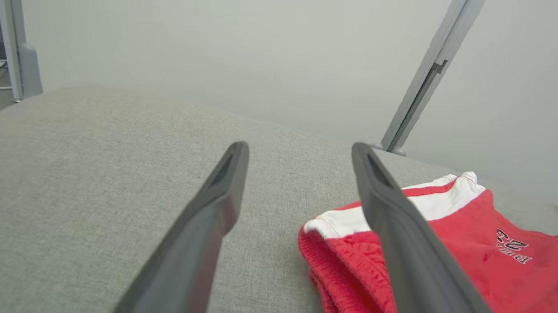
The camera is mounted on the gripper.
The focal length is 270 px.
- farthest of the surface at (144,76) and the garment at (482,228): The surface at (144,76).
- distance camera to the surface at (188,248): 66 millimetres.
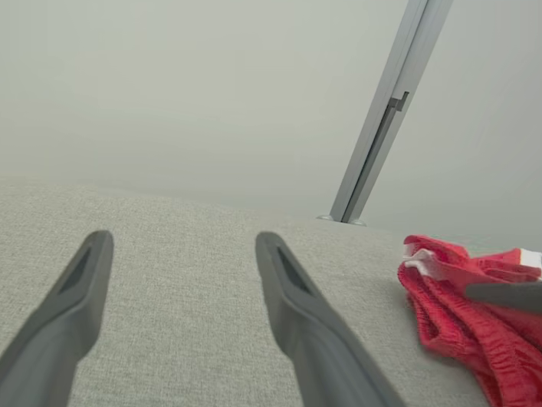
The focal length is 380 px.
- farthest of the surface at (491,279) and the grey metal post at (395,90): The grey metal post at (395,90).
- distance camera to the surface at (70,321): 67 millimetres.
